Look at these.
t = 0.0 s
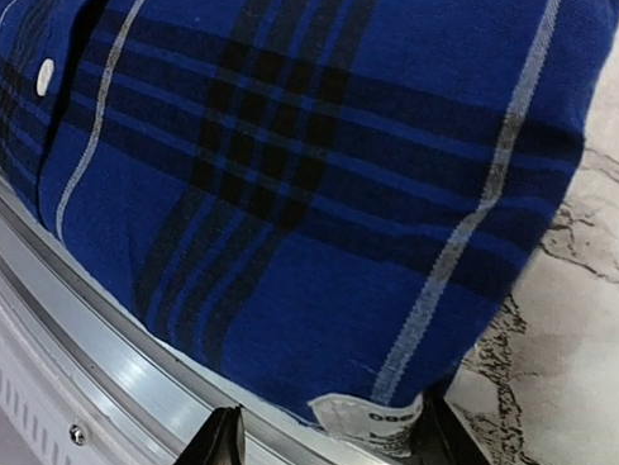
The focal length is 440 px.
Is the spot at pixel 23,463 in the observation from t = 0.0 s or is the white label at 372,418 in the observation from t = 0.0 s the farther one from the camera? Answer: the spot at pixel 23,463 in the observation from t = 0.0 s
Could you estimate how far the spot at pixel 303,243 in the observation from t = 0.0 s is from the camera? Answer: ~8.9 cm
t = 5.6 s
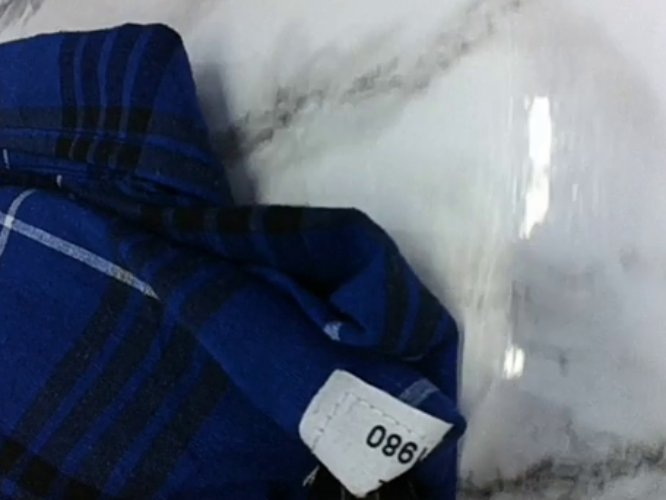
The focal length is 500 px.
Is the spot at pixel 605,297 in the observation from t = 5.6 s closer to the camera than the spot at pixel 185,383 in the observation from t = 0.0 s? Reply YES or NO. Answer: YES
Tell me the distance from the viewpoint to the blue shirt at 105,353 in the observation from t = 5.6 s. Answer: ~10.1 cm
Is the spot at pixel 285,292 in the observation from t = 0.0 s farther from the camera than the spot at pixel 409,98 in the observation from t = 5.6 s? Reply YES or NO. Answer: NO
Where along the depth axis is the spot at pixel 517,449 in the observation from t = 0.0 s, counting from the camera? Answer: ~9.1 cm
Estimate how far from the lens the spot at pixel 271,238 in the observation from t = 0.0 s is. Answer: ~9.3 cm
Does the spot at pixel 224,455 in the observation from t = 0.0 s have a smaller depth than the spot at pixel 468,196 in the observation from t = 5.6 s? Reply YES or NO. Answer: YES
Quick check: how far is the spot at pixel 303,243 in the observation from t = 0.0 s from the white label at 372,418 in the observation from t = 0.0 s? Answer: ~3.8 cm
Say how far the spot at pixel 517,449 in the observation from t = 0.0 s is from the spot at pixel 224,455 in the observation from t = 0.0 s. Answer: ~7.0 cm
